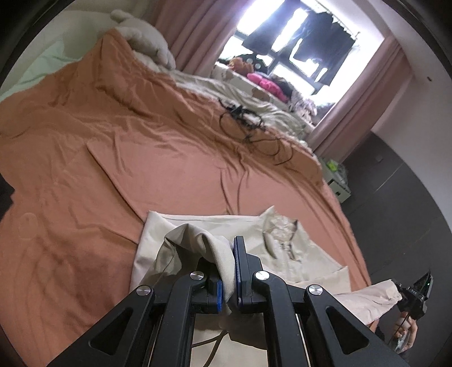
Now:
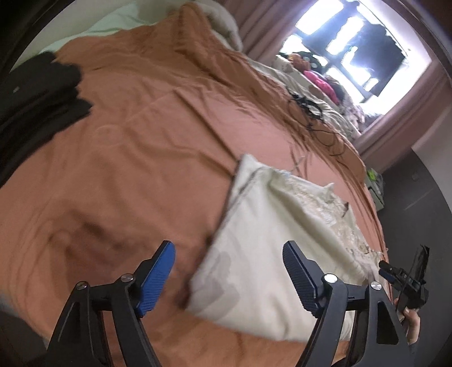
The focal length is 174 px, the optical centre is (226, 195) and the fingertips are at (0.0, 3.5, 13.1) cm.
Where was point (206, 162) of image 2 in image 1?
[109, 236]
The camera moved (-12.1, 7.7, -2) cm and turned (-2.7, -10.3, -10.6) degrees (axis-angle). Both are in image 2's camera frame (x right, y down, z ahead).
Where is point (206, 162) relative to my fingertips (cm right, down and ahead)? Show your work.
Same point in image 1: (109, 236)
Lens distortion: too large to triangulate
Estimated depth ≈ 28.7 cm
Right of the camera ≈ -3.3 cm
Down from the camera ≈ -5.7 cm
From the fingertips = (right, down, depth) − fingertips = (-3.3, -5.7, 28.7) − (0.0, 3.5, 13.1) = (-3.3, -9.2, 15.6) cm
Between the fingers? no
